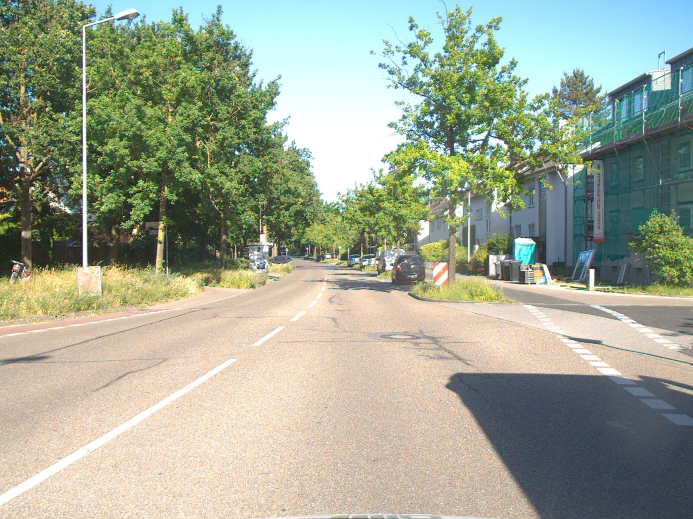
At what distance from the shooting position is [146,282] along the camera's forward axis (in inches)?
1020

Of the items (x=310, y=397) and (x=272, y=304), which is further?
(x=272, y=304)

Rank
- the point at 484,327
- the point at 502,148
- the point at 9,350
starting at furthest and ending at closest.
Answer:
1. the point at 502,148
2. the point at 484,327
3. the point at 9,350

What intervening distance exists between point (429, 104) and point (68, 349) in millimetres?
15437

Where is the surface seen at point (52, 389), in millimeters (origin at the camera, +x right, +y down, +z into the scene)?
(-3492, 1469, 8334)

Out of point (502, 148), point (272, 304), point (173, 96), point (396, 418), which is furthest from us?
point (173, 96)

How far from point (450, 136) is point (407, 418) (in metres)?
21.1

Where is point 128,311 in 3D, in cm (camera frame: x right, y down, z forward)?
(-670, 152, 2152)

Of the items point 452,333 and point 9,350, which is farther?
point 452,333

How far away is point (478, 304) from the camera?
2138 centimetres

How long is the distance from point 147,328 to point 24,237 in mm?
21834

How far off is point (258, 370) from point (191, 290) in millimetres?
19911

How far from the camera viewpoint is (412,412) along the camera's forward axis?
693 cm

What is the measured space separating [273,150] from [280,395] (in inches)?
1197

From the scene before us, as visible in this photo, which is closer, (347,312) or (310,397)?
(310,397)

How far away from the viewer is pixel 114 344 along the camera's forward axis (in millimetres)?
12414

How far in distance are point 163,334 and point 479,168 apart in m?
14.0

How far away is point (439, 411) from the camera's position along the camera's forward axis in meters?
7.03

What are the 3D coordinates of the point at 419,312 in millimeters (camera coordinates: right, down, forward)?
(1976, 1369, 19022)

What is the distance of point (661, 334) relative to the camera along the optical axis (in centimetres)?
1335

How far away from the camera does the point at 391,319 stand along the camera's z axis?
663 inches

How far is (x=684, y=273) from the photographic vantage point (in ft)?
85.5

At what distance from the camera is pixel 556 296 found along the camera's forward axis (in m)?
23.3
